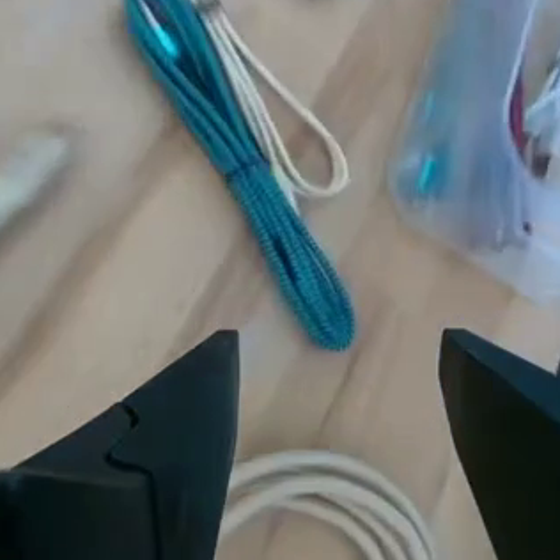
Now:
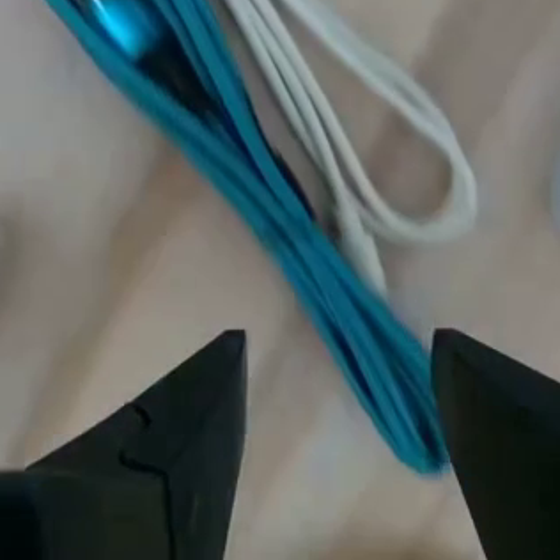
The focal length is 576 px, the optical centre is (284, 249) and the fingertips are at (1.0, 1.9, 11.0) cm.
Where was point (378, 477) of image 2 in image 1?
[296, 360]
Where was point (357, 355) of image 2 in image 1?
[290, 257]
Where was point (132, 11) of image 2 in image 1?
[172, 38]
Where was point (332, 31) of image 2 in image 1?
[270, 76]
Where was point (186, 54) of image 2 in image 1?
[196, 66]
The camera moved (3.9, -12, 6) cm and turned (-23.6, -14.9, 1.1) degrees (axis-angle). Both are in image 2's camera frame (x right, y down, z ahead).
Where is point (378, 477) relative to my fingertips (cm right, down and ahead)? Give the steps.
In image 1: (296, 360)
Lens distortion: small
Without the rotation = (296, 360) rotated by (23.6, 14.9, -1.1) degrees = (453, 116)
Shift in y = 116 - 477 = -361 px
Pixels from centre = 116 - 249 = -133 px
Depth = (focal length * move down - pixels from centre * move ahead) / shift = (576 * (-12) - (-133) * 6) / (-361) = (-6912 - (-798)) / (-361) = -6114 / (-361) = 16.9 cm
Right of the camera = (x - centre x) * depth / focal length = (378 - 284) * 16.9 / 576 = 2.8 cm
Down from the camera = (y - centre y) * depth / focal length = (477 - 249) * 16.9 / 576 = 6.7 cm
Offset = (right, down, depth) - fingertips = (2.8, 6.7, 16.9) - (1.0, 1.9, 11.0) = (1.8, 4.8, 5.9) cm
Between the fingers? no
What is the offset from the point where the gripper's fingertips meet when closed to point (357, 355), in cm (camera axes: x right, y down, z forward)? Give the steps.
In image 1: (290, 257)
Lens distortion: small
Without the rotation = (290, 257) rotated by (23.6, 14.9, -1.1) degrees = (451, -1)
Shift in y = -1 - 355 = -356 px
Pixels from centre = -1 - 249 = -250 px
Depth = (focal length * move down - pixels from centre * move ahead) / shift = (576 * (-12) - (-250) * 6) / (-356) = (-6912 - (-1500)) / (-356) = -5412 / (-356) = 15.2 cm
Right of the camera = (x - centre x) * depth / focal length = (357 - 284) * 15.2 / 576 = 1.9 cm
Down from the camera = (y - centre y) * depth / focal length = (355 - 249) * 15.2 / 576 = 2.8 cm
Offset = (right, down, depth) - fingertips = (1.9, 2.8, 15.2) - (1.0, 1.9, 11.0) = (0.9, 0.9, 4.2) cm
Between the fingers? no
